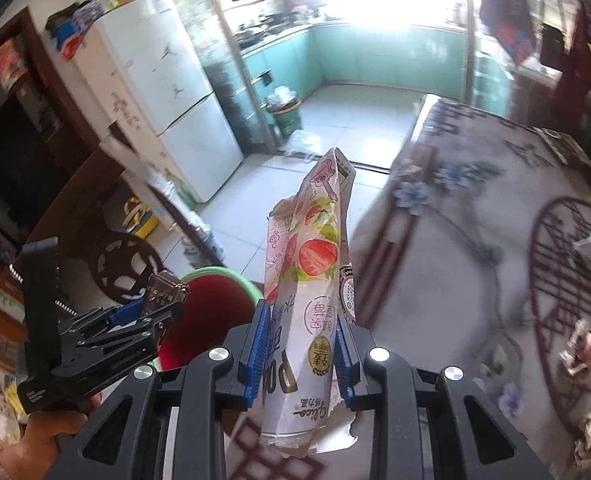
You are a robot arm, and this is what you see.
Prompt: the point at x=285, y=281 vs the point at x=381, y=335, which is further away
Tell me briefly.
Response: I think the point at x=381, y=335.

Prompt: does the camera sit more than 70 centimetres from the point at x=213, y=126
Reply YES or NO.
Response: YES

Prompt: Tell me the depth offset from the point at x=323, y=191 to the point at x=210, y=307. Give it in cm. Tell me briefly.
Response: The point at x=210, y=307 is farther by 36.6 centimetres.

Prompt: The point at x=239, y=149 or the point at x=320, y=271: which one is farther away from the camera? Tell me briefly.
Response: The farther one is the point at x=239, y=149.

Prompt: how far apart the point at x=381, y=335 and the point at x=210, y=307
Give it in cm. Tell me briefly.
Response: That's roughly 37.6 centimetres.

